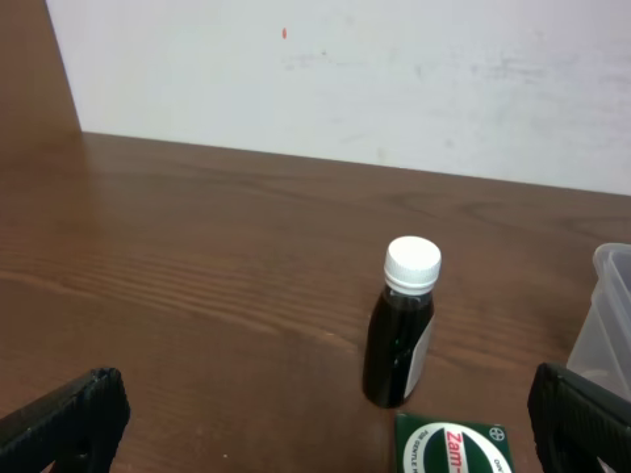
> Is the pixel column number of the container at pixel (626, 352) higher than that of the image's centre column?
yes
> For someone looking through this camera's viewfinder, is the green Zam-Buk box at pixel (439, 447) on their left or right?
right
